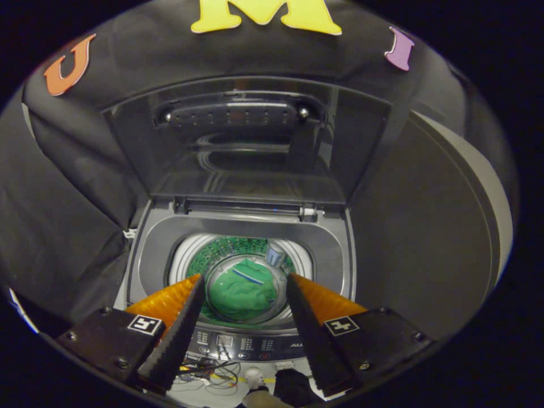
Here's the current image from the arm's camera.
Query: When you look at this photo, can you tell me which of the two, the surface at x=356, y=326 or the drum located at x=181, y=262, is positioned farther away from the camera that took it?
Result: the drum located at x=181, y=262
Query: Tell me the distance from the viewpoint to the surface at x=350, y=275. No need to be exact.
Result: about 238 millimeters
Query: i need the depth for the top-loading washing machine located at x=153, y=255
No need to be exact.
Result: about 258 millimeters
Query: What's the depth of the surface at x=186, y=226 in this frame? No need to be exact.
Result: about 294 millimeters
